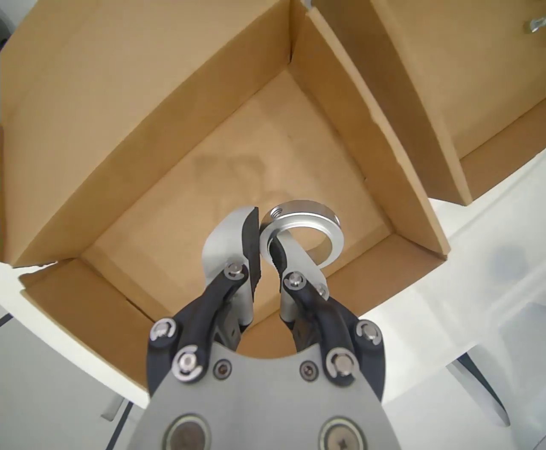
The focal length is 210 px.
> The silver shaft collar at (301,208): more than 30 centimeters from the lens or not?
nope
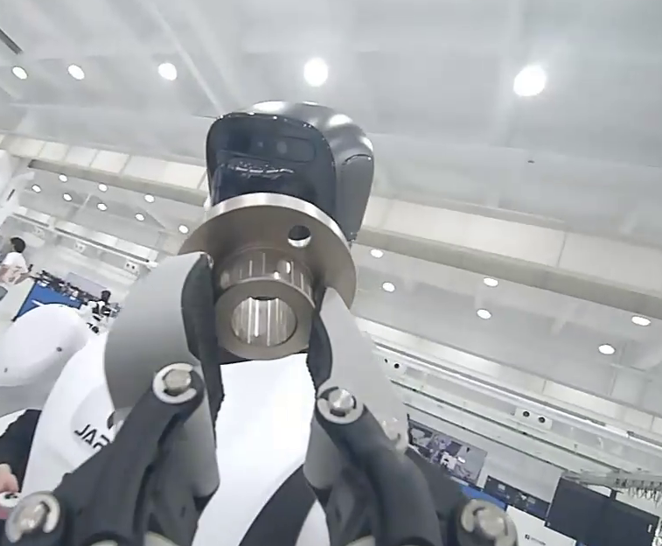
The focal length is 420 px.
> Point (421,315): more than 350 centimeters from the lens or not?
yep
